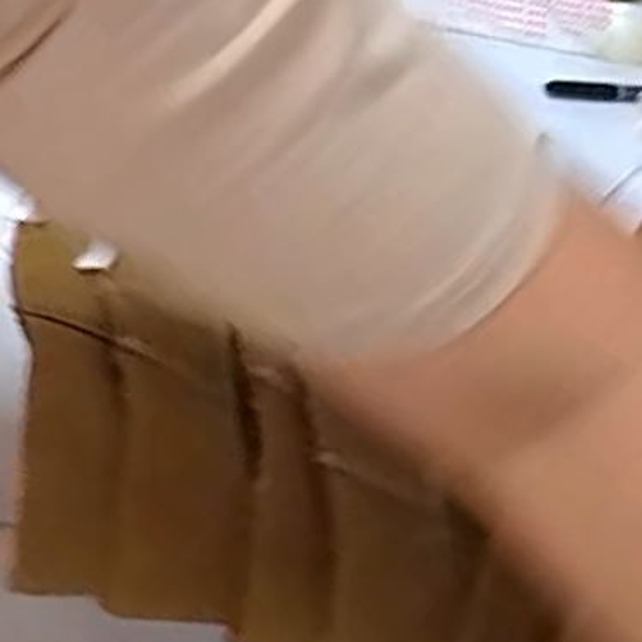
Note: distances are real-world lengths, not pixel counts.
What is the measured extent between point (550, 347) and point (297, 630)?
225 millimetres

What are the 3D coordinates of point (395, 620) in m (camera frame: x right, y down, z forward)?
(0.027, 0.113, 0.407)

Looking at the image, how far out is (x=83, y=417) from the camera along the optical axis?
39.7 centimetres

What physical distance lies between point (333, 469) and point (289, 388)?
1.43 inches

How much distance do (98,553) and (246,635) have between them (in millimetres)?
71

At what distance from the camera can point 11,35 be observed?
0.513ft

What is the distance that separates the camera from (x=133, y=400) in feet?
1.290

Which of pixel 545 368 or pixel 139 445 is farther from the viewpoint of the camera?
pixel 139 445

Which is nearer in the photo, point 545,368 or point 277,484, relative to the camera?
point 545,368

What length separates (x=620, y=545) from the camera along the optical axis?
0.811 ft

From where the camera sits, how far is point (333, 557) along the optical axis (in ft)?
1.310

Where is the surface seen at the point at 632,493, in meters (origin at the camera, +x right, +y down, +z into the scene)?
(0.070, 0.038, 0.240)

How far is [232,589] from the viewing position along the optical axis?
0.407 meters

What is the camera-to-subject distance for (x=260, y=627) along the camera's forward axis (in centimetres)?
41.8

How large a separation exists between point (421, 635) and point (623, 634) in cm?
16.0

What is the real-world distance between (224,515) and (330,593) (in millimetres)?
51

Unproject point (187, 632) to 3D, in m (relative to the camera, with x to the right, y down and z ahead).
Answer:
(-0.065, 0.145, 0.494)

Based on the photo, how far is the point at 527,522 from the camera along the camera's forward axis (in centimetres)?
25.7

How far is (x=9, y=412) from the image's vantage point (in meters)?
0.537

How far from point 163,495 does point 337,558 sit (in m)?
0.071

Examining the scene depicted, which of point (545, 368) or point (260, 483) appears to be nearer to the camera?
point (545, 368)
